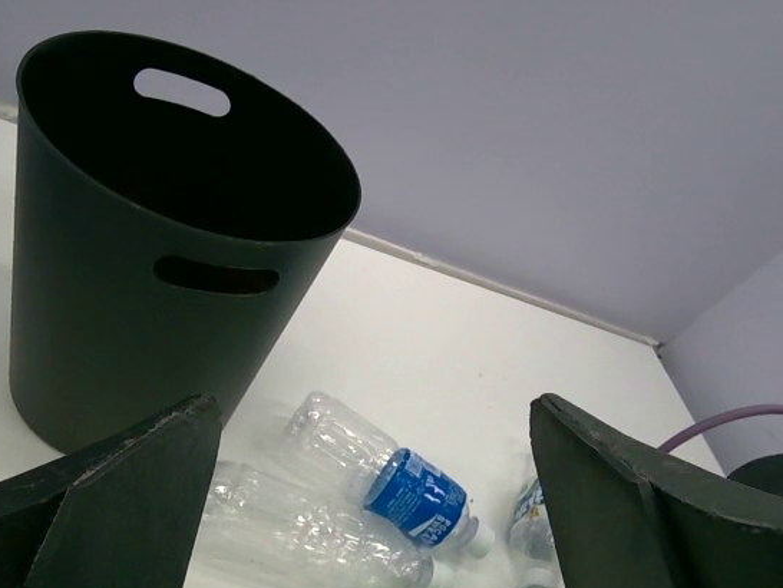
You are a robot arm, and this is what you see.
[request] Ignoring left-right and up-down, how far ahead of the fingers along the gripper's pointing direction is the bottle seen at (314, 544) (cm)? Just the number.
[reply] 6.8
[request] Side of the bottle seen at (314, 544) with respect to the end effector: left or right?
[reply] left
